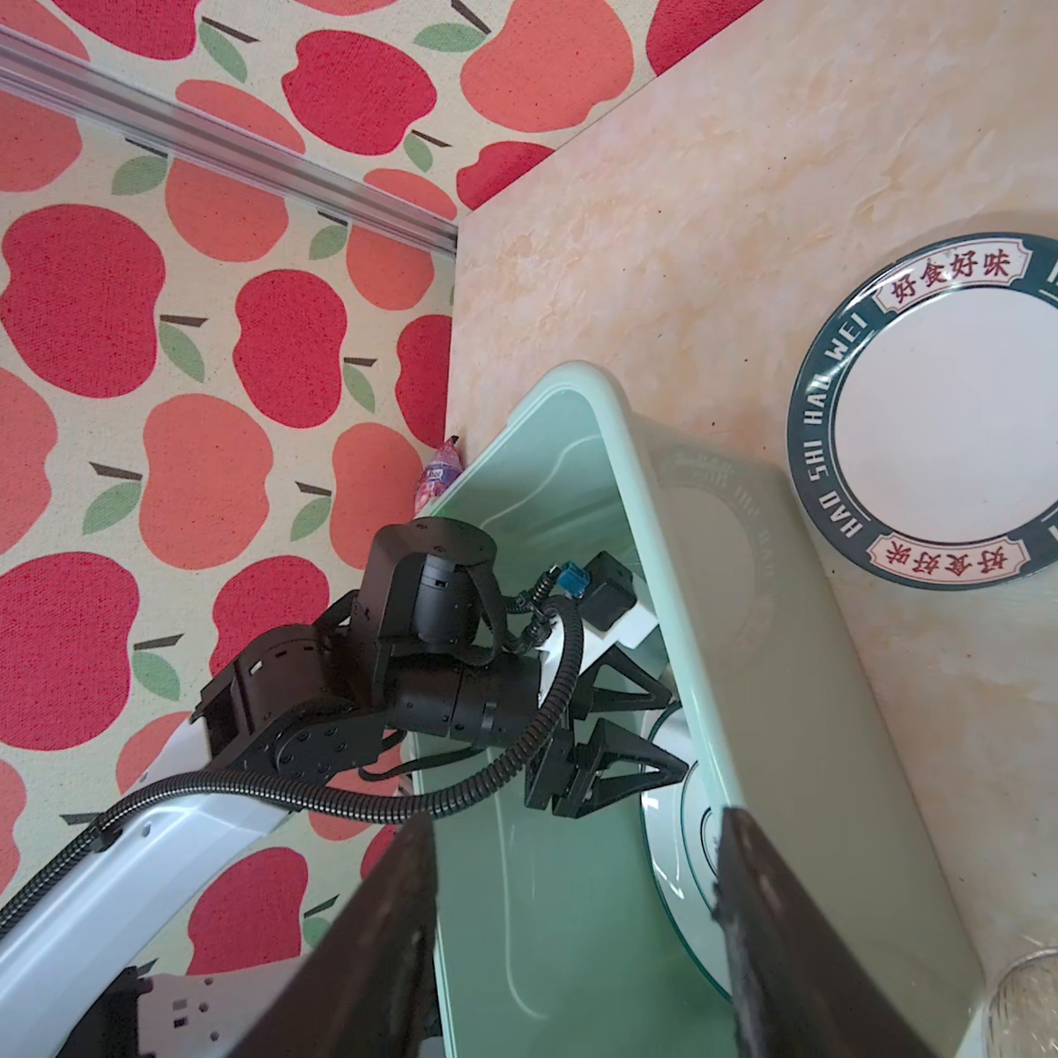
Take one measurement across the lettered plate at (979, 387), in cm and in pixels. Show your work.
Physical size ≈ 18.2 cm
Edges: (934, 244), (1016, 576)
Size in pixels = √((1016 − 934)² + (576 − 244)²) = 342 px
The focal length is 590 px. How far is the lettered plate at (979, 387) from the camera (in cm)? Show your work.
Distance from the camera = focal length × physical size ÷ size in pixels = 590 × 18.2 ÷ 342 = 31.4 cm
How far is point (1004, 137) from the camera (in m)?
0.328
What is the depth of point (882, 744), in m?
0.337
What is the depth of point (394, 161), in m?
0.722
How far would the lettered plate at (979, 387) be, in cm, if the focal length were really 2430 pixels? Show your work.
Distance from the camera = focal length × physical size ÷ size in pixels = 2430 × 18.2 ÷ 342 = 129.3 cm
